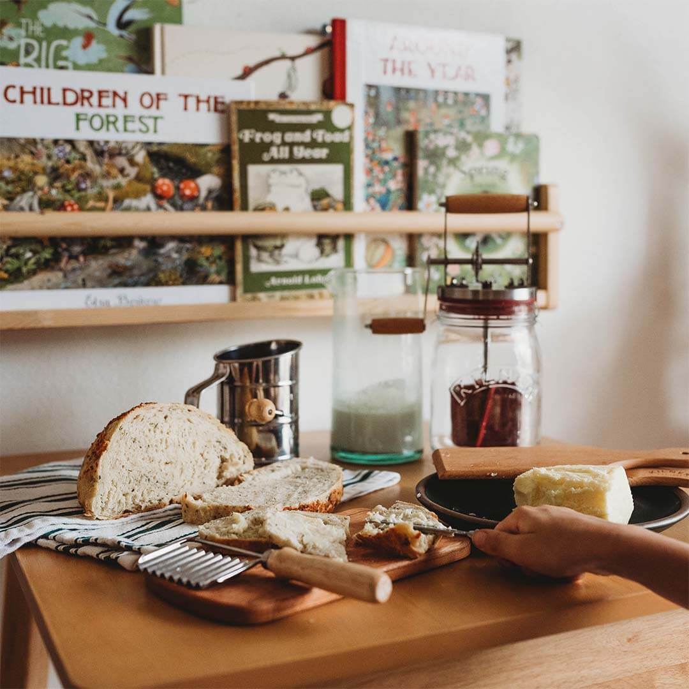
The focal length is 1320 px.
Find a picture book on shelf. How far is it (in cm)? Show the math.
Pixel: (291, 183)
Endpoints: (286, 298), (295, 102)
Size in the image = sqrt((295 - 286)^2 + (298 - 102)^2) = 196 px
Physical size ≈ 21.1 cm
Depth = focal length * physical size / size in the image = 1320 * 21.1 / 196 = 142.1 cm
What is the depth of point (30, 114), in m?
1.309
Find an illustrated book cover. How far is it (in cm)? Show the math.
Pixel: (411, 101)
Endpoints: (356, 265), (444, 31)
Size in the image = sqrt((444 - 356)^2 + (265 - 31)^2) = 250 px
Physical size ≈ 28.0 cm
Depth = focal length * physical size / size in the image = 1320 * 28.0 / 250 = 147.8 cm
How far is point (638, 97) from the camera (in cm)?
166.1
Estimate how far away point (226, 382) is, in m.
1.276
